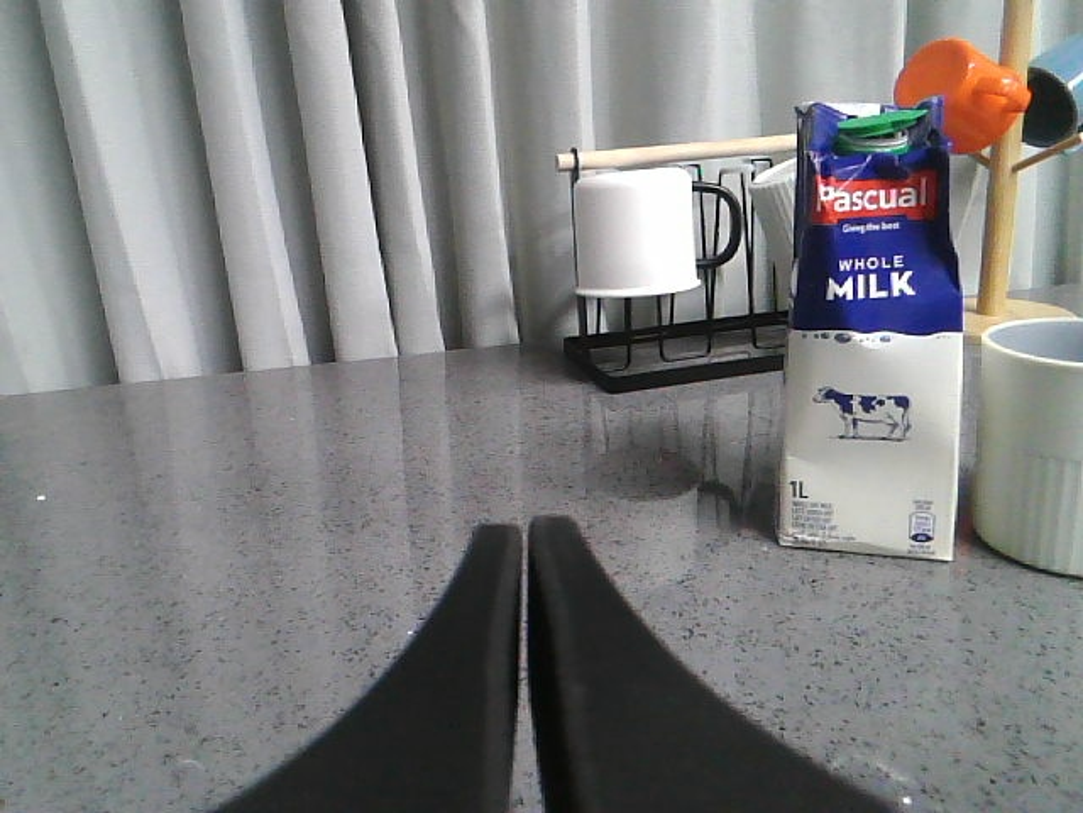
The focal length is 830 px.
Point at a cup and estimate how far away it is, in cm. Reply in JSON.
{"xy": [1033, 446], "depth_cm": 35.6}
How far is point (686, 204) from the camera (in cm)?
60.2
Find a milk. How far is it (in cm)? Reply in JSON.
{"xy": [872, 339], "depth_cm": 35.6}
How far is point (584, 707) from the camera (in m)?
0.071
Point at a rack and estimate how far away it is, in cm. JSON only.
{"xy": [679, 349], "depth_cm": 71.0}
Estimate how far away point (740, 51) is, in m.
0.768
